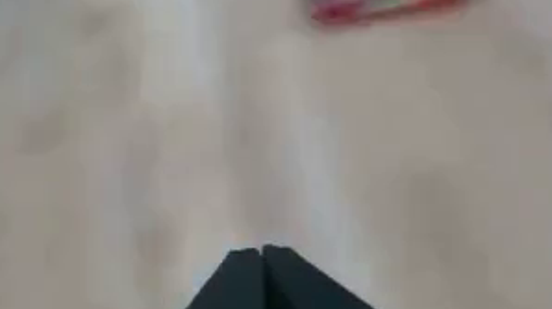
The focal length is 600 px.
Q: What distance separates the spot at (215, 28) from the camera, in inches? Digits only.
A: 11.7
Q: Find the depth of the spot at (323, 119). Use inches. Digits only.
A: 10.1
Q: What's the length of the vector from the spot at (365, 104) to the spot at (423, 82), in inches? Digits only.
A: 1.0
Q: what depth is the spot at (365, 104) at
Use inches. Digits only.
A: 10.0
Q: So how far away from us is the spot at (402, 228) in this picture, in inches? Digits only.
A: 8.8
Q: So how far is the spot at (323, 119) from the spot at (128, 152), in inches? Digits only.
A: 3.5
Q: Depth of the spot at (128, 152) from the viewer, in inches? Digits only.
A: 10.6
Q: Tell me the distance from the camera to the spot at (423, 82). Use inches. Digits only.
A: 10.0
